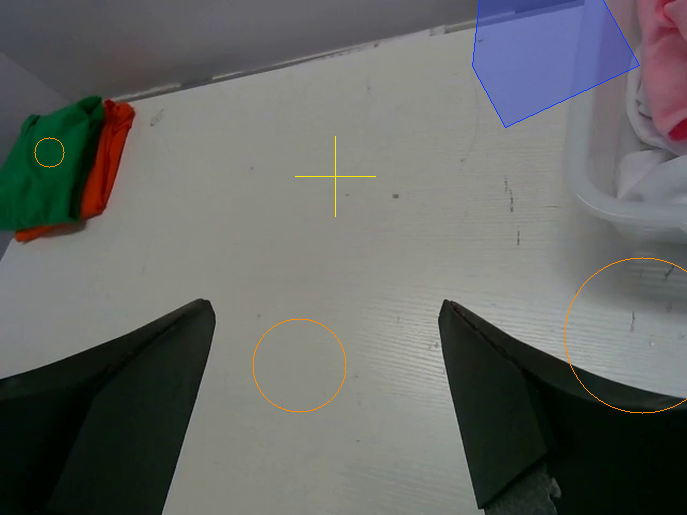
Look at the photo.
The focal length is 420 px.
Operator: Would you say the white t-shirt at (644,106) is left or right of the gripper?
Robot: Right for the white t-shirt at (644,106).
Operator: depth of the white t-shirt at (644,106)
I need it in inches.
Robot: Looks like 12.7 inches.
